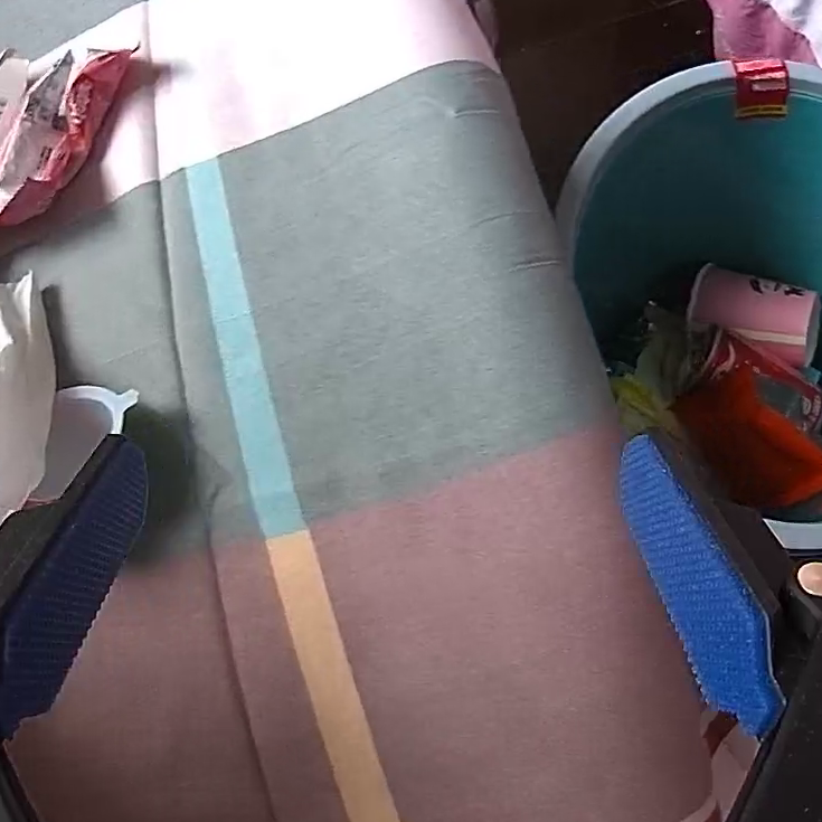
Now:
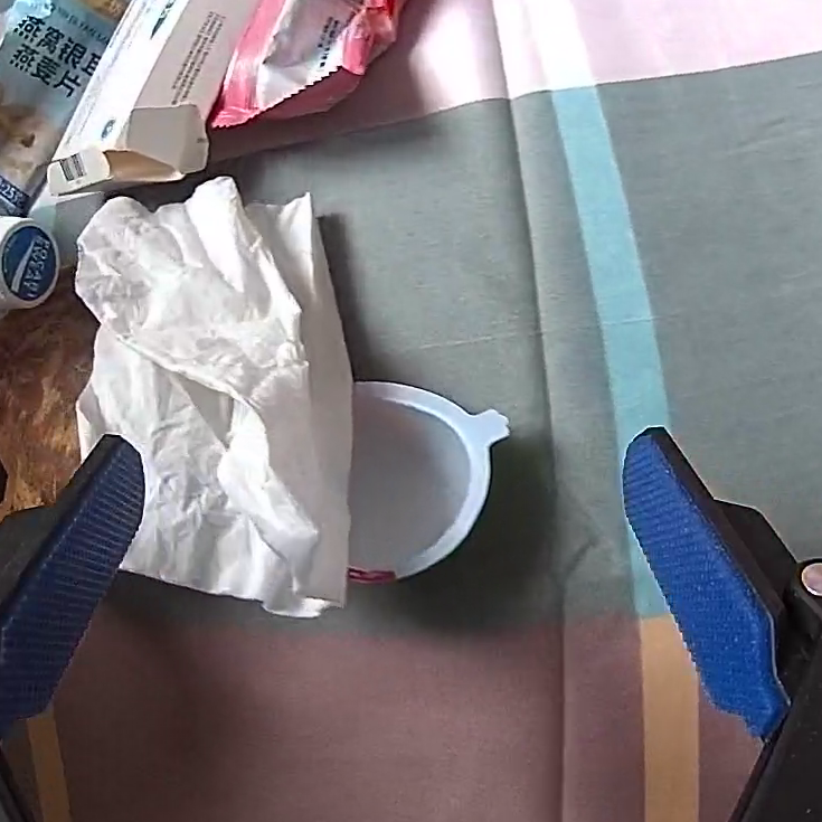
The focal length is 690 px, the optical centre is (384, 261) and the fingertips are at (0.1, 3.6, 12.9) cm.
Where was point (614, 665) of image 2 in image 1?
[255, 580]
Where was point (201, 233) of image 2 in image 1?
out of view
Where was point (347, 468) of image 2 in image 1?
[44, 442]
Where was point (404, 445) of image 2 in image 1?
[82, 424]
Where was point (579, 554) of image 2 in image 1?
[215, 492]
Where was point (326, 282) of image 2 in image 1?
[42, 328]
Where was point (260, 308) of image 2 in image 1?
out of view
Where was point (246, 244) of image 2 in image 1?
out of view
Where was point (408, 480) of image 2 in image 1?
[89, 449]
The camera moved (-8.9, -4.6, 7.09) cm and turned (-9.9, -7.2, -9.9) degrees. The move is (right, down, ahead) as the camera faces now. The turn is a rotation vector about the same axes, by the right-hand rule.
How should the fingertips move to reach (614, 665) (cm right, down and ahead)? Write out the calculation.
Same point in image 1: (255, 580)
Lens distortion: too large to triangulate
Estimated depth ≈ 15.0 cm
Right of the camera ≈ 6.0 cm
Down from the camera ≈ 10.6 cm
From the fingertips = (right, down, depth) - fingertips = (6.0, 10.6, 15.0) - (0.1, 3.6, 12.9) = (5.9, 7.0, 2.1) cm
Between the fingers? no
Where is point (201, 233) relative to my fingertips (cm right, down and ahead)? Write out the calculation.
Same point in image 1: out of view, so can't triangulate
Estimated depth ≈ 19.6 cm
Right of the camera = (x - centre x) × depth / focal length = (201 - 384) × 19.6 / 690 = -5.2 cm
Down from the camera = (y - centre y) × depth / focal length = (233 - 261) × 19.6 / 690 = -0.8 cm
From the fingertips = (right, down, depth) - fingertips = (-5.2, -0.8, 19.6) - (0.1, 3.6, 12.9) = (-5.3, -4.4, 6.7) cm
Between the fingers? no
